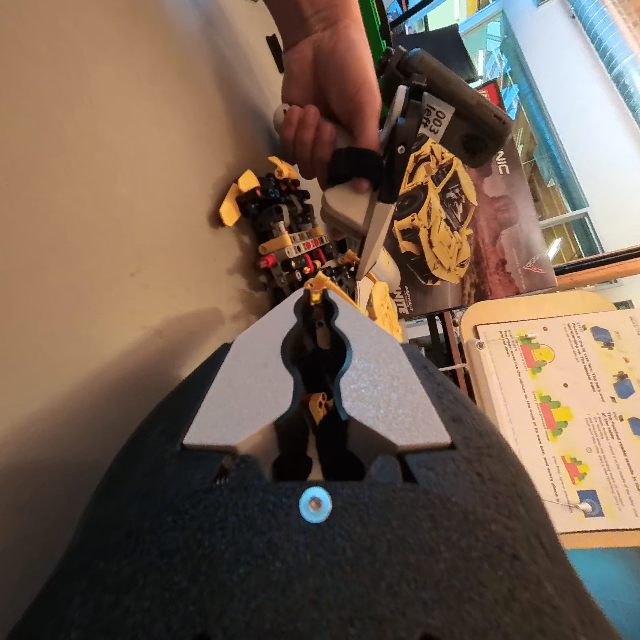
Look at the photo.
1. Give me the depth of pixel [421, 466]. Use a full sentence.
Along the camera's viewing axis, pixel [421, 466] is 59 mm out.
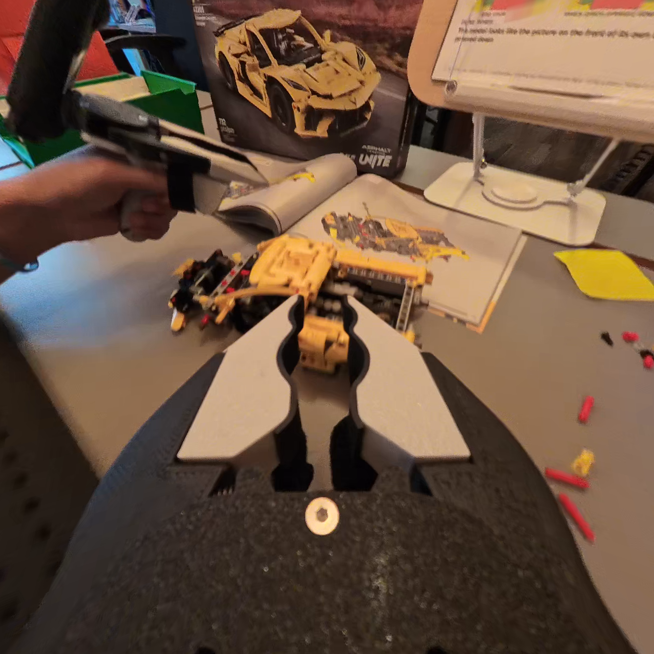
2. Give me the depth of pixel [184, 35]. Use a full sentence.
Along the camera's viewing axis, pixel [184, 35] is 1033 mm out.
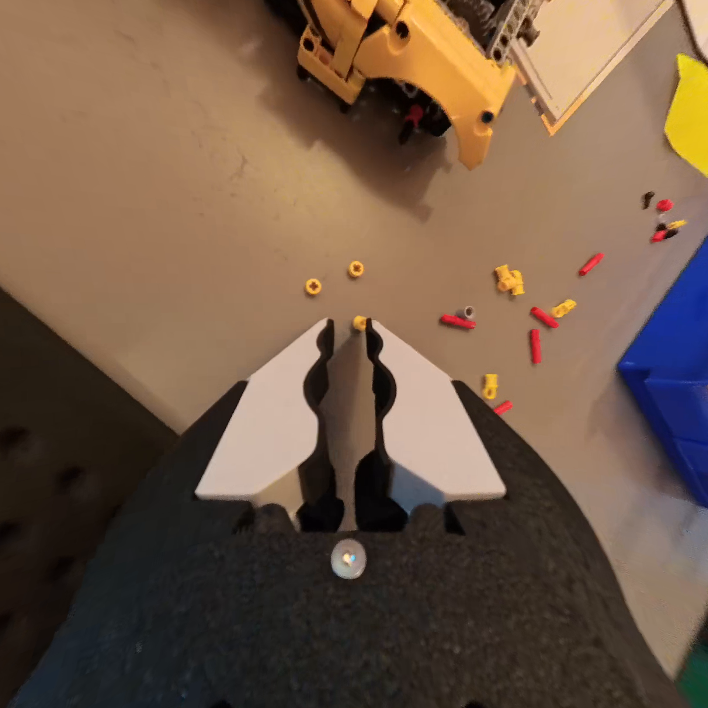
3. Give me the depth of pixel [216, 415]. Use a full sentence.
Along the camera's viewing axis, pixel [216, 415] is 83 mm out.
